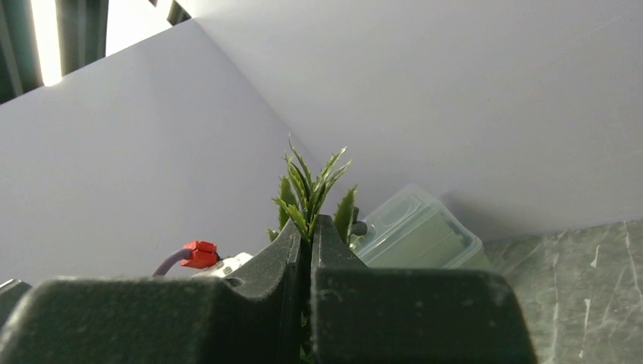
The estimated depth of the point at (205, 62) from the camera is 86.2 cm.
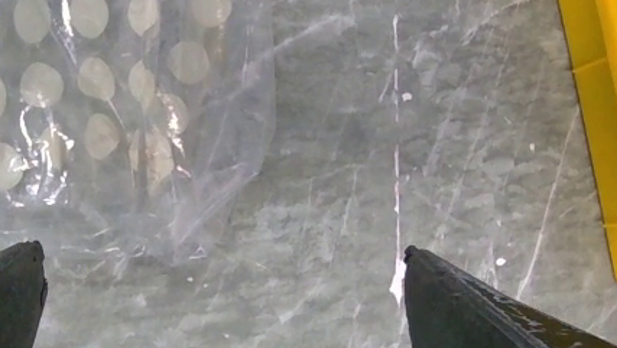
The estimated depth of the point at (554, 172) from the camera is 51.0 cm.
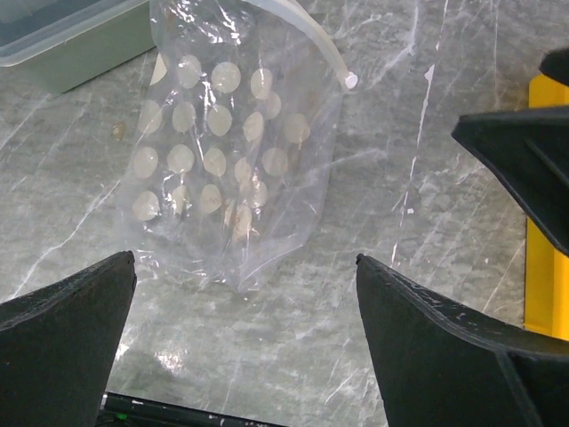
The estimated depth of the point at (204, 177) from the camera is 39.3 cm.
